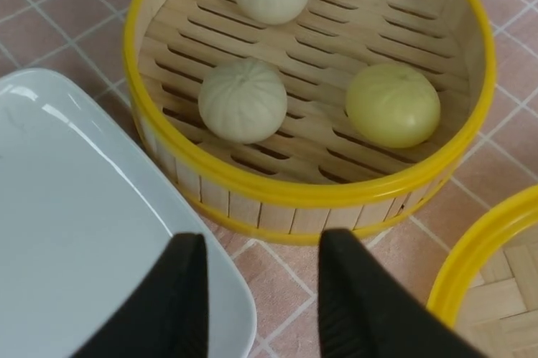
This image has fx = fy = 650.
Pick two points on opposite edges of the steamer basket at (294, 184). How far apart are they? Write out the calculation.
True span ≈ 21.8 cm
Edge pixels: (131, 100), (492, 42)
Span in pixels = sqrt((492 - 131)^2 + (100 - 42)^2) = 366 px
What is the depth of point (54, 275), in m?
0.373
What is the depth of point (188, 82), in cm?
41.7
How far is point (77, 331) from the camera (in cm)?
35.7
